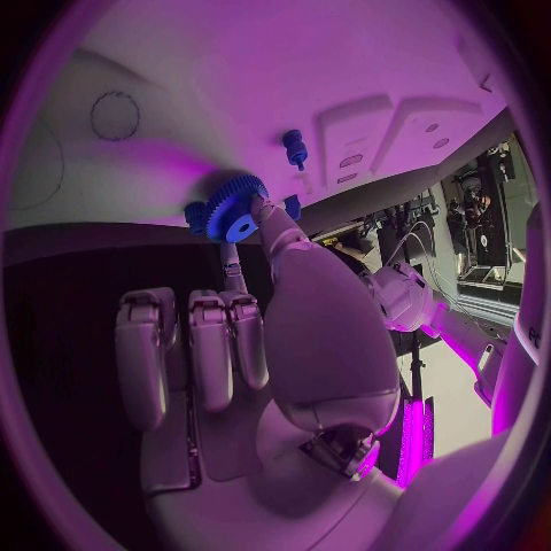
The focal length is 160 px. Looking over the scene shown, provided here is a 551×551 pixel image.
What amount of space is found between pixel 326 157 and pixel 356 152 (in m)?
0.029

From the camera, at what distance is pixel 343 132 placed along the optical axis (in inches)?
3.15

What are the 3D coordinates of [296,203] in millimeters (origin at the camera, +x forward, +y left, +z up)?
(185, -32, 73)

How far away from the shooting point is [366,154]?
0.358ft

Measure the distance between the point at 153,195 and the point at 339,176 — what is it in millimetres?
174

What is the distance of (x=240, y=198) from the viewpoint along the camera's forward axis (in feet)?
0.367

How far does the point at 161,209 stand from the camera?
109mm

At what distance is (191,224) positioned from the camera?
12.8cm

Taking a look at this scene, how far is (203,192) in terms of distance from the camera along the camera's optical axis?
4.53 inches

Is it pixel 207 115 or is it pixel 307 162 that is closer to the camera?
pixel 207 115

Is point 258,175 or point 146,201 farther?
point 258,175

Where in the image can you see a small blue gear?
(238, 207)

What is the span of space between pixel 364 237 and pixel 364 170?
1.559 m

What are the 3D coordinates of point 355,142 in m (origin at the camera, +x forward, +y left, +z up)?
(0.092, -0.065, 0.082)

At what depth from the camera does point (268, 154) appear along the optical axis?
0.100 metres

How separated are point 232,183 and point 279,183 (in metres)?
0.059

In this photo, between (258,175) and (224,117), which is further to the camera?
(258,175)

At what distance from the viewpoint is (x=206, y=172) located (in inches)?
3.72
